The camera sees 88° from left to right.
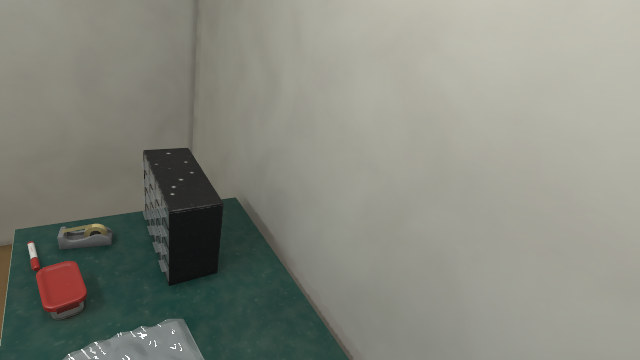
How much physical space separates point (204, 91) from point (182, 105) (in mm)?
265

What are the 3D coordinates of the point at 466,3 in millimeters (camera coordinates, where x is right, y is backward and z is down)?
(282, -637, -340)

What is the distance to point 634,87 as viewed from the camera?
0.460 m

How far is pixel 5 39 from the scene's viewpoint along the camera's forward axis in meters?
1.541

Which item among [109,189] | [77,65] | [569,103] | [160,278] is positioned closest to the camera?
[569,103]

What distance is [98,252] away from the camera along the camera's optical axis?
1138mm

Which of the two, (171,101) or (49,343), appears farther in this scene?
(171,101)

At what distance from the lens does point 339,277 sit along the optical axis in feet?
3.519

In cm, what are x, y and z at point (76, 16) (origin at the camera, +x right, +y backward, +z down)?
(-120.4, -163.7, -80.8)

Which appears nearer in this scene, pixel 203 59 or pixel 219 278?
pixel 219 278

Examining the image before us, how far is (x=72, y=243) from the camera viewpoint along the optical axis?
3.665 ft

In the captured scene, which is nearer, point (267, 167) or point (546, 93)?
point (546, 93)

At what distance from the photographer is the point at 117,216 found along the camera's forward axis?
1312 mm

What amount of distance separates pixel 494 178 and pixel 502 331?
0.303 meters

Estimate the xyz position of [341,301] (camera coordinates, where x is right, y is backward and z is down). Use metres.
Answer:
(0.070, -1.078, 0.396)

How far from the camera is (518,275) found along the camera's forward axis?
61.5cm

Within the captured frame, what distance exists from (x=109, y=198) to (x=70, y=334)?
151.3cm

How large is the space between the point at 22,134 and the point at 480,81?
219.4 centimetres

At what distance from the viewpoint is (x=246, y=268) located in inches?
48.04

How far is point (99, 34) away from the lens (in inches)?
67.79

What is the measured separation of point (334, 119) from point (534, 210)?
0.588m

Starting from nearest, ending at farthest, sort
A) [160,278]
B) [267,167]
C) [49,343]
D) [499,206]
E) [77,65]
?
1. [499,206]
2. [49,343]
3. [160,278]
4. [267,167]
5. [77,65]

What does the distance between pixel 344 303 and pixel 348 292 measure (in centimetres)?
5.1
